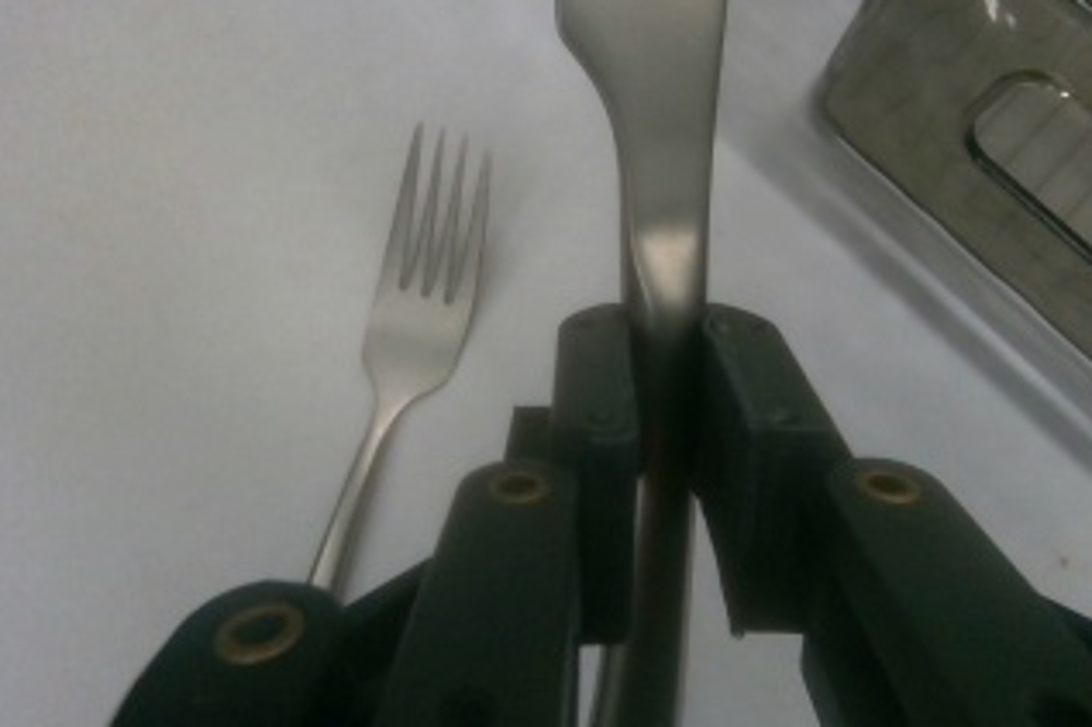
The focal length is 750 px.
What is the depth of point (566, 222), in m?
0.188
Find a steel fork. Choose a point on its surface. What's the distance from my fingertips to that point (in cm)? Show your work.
Where the fingertips would meet: at (654, 357), depth ≈ 11.2 cm
Steel fork: at (432, 260), depth ≈ 18.5 cm
Ahead = object depth − fingertip depth = 18.5 − 11.2 = 7.3 cm
Right of the fingertips ≈ -4.9 cm
Down from the fingertips ≈ -2.0 cm
Distance = √(ahead² + right² + down²) = √(7.3² + (-4.9)² + (-2.0)²) = 9.0 cm
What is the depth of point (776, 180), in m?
0.192
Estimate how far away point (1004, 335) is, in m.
0.186
